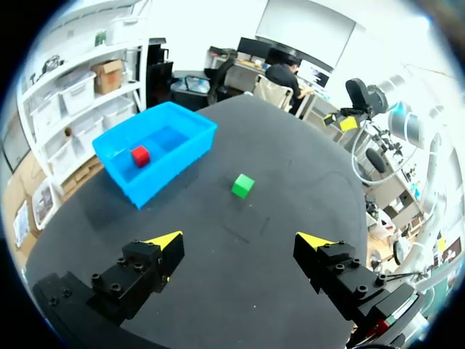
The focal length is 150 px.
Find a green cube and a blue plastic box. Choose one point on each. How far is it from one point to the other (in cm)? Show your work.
Green cube: pixel (243, 185), depth ≈ 28.4 cm
Blue plastic box: pixel (172, 169), depth ≈ 26.0 cm
Gap in the image plane ≈ 13.3 cm
Depth gap = 28.4 − 26.0 = 2.4 cm
Straight-line distance = √(gap in the image plane² + depth gap²) = √(13.3² + 2.4²) = 13.5 cm
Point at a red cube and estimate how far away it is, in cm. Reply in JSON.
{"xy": [139, 155], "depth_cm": 25.2}
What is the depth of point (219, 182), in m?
0.308
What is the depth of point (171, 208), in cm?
24.1
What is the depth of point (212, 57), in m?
2.010
